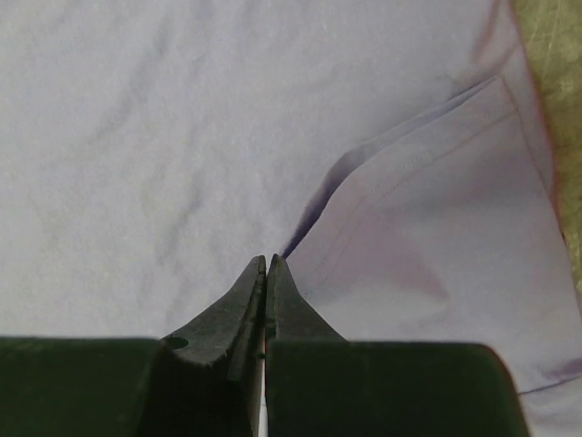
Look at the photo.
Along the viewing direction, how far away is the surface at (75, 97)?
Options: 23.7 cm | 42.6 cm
23.7 cm
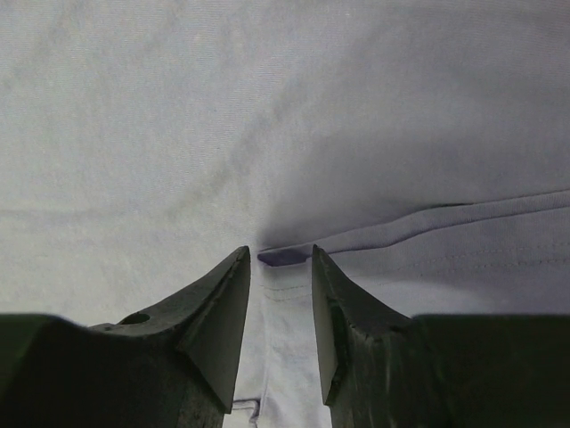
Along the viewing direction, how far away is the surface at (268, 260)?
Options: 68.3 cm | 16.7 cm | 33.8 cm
16.7 cm
